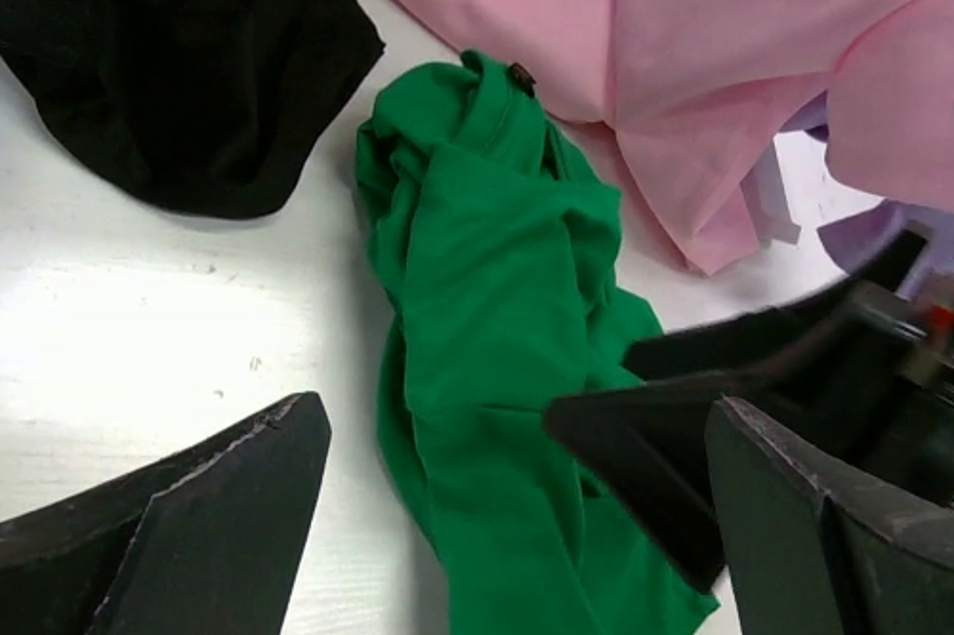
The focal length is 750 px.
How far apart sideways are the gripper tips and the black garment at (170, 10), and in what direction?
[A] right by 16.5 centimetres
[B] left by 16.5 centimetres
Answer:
[B]
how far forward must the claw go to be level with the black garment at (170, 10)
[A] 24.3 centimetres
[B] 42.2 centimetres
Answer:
[A]
